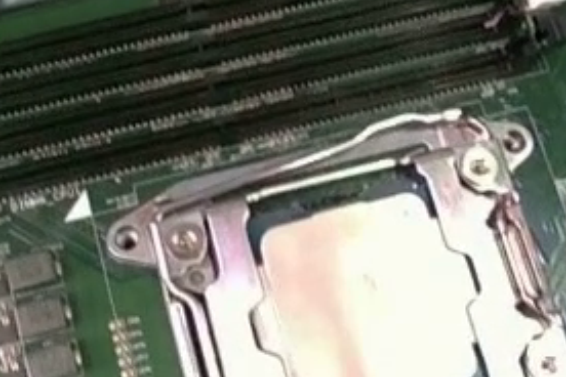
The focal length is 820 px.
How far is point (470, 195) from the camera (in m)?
0.18
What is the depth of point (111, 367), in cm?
17.8
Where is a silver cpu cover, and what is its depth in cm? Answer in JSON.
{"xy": [357, 283], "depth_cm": 17.7}
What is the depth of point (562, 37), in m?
0.18
